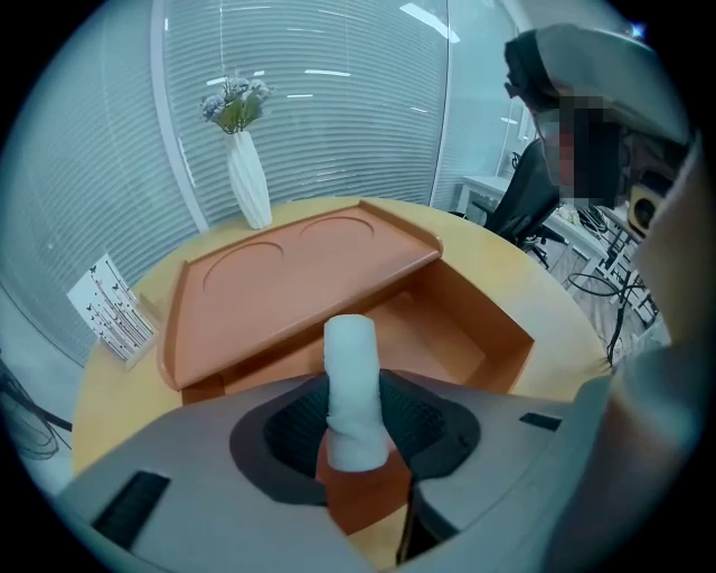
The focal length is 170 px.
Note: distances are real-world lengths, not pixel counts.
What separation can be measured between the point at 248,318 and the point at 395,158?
83.2 cm

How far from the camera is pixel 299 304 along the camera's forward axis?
11.2 centimetres

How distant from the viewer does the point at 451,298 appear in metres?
0.163

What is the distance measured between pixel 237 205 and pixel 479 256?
659mm

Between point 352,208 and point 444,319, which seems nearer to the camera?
point 444,319

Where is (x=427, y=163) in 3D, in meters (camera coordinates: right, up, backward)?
(0.371, 0.654, -0.743)

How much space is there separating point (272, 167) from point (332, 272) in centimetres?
52.9

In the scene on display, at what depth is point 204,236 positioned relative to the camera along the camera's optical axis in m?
0.371

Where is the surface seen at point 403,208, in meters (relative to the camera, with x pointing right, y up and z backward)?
(0.125, 0.215, -0.433)

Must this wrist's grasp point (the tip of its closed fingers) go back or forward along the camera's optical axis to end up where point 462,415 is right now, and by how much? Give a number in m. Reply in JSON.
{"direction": "back", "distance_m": 0.061}

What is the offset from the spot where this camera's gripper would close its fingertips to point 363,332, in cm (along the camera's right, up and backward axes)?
(-0.5, 2.2, 0.0)

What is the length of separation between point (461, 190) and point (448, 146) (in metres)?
0.432

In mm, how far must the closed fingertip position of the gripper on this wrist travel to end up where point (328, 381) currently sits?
30

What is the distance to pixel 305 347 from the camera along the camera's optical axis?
0.150 meters

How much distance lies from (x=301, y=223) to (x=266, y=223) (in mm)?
230

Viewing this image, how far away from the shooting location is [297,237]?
0.175m

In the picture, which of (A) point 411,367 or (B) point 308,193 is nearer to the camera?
(A) point 411,367

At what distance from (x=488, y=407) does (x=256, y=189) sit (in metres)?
0.440

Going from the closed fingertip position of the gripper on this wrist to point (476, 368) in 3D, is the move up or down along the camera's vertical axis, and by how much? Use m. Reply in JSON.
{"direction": "down", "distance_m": 0.027}

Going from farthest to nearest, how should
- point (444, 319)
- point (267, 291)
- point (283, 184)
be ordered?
point (283, 184), point (444, 319), point (267, 291)

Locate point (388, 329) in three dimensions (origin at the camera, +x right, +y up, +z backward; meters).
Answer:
(0.031, -0.044, -0.168)

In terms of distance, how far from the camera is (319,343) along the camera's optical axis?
0.504 ft

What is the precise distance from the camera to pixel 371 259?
0.484ft

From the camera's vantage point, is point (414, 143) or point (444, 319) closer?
point (444, 319)

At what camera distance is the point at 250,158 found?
0.253m

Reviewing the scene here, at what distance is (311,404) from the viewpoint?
82 mm

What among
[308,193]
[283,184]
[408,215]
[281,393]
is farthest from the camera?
[308,193]
